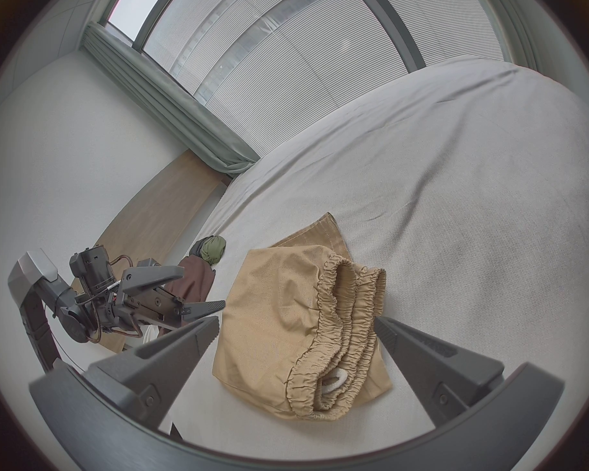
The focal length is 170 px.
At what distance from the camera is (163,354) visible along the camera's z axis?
4.2 cm

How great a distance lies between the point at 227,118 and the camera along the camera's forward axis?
110.1 cm

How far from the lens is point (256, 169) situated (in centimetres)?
104.8

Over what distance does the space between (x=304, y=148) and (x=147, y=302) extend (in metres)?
0.662

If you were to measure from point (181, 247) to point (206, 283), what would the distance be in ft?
2.244

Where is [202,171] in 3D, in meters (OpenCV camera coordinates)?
(-0.738, -0.510, 1.191)

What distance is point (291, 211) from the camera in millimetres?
390

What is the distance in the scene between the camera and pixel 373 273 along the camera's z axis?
0.148 m

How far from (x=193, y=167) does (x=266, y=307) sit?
4.420ft

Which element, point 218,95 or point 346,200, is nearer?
point 346,200

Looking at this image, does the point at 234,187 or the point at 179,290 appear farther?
the point at 234,187

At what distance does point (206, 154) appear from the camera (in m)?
1.130

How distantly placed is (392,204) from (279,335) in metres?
0.228

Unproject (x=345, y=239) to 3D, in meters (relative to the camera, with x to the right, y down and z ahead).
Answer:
(0.074, 0.006, 0.238)

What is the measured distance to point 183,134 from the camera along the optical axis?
1.033m

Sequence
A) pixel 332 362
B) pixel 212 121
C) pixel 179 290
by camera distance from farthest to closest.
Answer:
pixel 212 121, pixel 179 290, pixel 332 362

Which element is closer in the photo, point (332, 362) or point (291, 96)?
point (332, 362)

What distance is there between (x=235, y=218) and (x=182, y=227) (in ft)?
1.964

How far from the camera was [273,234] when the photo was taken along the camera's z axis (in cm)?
38.1

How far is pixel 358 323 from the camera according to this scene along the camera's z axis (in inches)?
5.56

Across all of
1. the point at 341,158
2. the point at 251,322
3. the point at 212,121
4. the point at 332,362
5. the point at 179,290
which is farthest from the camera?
the point at 212,121

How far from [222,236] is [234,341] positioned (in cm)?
50.9

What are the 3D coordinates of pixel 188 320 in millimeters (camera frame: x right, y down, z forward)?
(-147, 117, 192)
